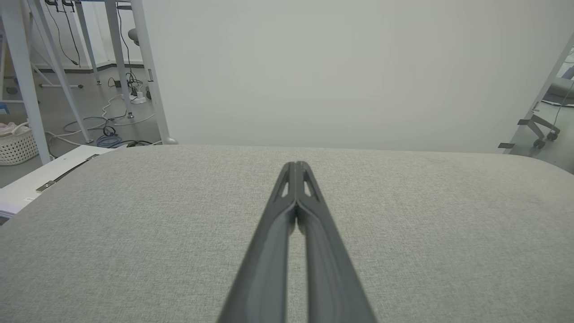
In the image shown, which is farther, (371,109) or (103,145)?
(103,145)

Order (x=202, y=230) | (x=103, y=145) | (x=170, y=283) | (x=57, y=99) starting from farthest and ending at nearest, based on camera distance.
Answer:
(x=57, y=99) > (x=103, y=145) > (x=202, y=230) > (x=170, y=283)

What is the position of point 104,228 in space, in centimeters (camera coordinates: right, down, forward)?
(-22.0, 9.1, 25.7)

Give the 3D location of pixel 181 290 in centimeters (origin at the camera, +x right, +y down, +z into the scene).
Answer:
(-9.9, 13.0, 20.2)

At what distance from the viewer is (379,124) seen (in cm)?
68.7

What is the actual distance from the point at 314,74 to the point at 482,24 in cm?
44.9

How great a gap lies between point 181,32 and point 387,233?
24.80 inches

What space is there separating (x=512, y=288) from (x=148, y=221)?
417 millimetres

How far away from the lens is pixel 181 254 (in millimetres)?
233

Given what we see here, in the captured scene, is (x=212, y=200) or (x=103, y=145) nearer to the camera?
(x=212, y=200)

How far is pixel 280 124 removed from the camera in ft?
2.247

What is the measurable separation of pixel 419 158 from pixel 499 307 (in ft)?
0.996

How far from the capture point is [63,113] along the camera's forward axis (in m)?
1.443

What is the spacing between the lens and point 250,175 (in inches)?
13.95

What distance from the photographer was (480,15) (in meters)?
0.525

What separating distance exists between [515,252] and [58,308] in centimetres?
49.4

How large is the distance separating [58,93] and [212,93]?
2.146 metres

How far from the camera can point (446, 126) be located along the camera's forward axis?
694mm

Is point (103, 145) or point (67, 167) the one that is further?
point (103, 145)

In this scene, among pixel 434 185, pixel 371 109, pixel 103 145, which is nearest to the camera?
pixel 434 185

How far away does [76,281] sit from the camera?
0.201 m

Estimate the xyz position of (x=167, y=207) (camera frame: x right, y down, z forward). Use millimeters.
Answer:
(-157, 72, 288)

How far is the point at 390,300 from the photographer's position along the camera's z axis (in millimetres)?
203
